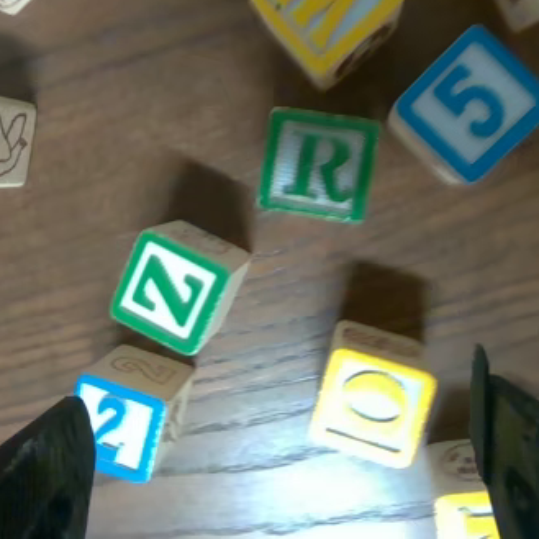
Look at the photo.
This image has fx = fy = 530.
side-to-side offset of the block near (475,104) from fingertips right: 53 millimetres
Is the yellow cube near (377,390) left or right of the gripper, and by how much? right: 31 millimetres
Seen from my wrist camera, is the block near (475,104) above or below my line, and how far? up: 47 millimetres
